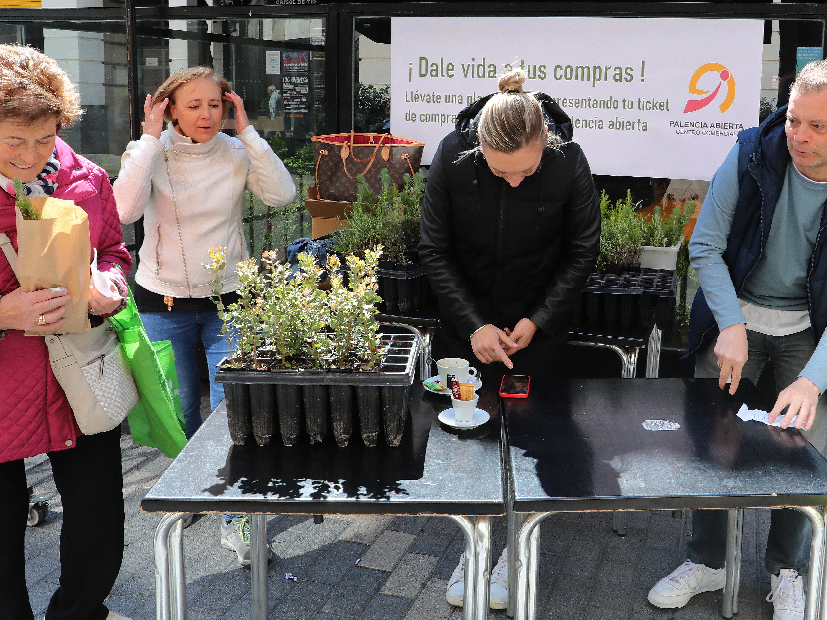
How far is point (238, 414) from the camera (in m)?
2.117
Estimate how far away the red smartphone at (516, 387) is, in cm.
251.8
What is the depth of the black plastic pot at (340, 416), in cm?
209.0
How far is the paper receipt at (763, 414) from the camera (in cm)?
236.9
